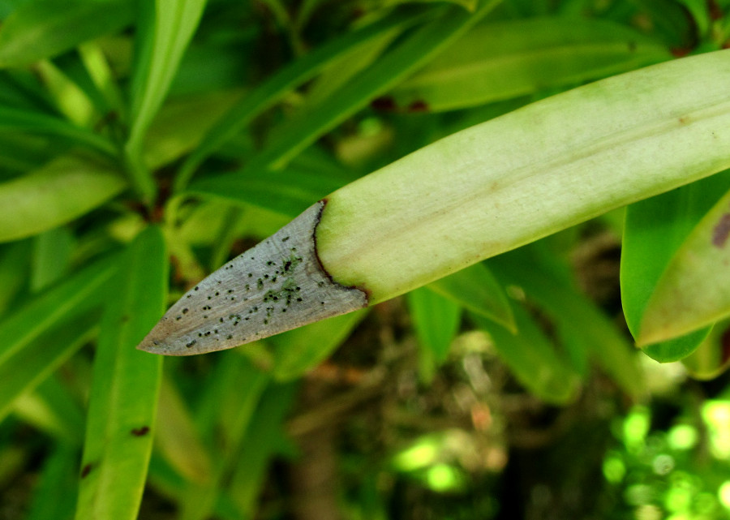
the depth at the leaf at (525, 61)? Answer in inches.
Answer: Its depth is about 7.0 in.
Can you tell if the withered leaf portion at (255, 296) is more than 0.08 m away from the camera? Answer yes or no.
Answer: yes
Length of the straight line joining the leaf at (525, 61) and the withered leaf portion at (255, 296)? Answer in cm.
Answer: Close to 10.1 cm.
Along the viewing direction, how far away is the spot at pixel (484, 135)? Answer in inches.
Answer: The depth is 4.5 in.
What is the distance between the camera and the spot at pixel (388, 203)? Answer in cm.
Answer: Somewhere near 11.3 cm.
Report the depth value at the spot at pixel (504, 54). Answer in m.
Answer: It's 0.181 m away.
